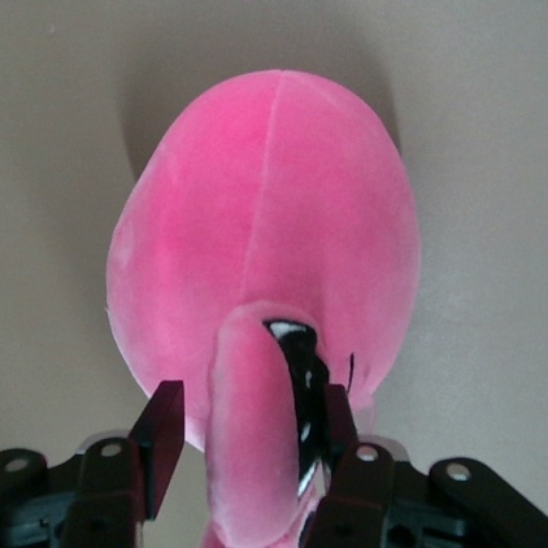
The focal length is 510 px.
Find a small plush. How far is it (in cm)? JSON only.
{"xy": [265, 255], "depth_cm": 16.4}
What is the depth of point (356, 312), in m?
0.174
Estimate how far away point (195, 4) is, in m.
0.248
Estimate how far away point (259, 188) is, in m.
0.175
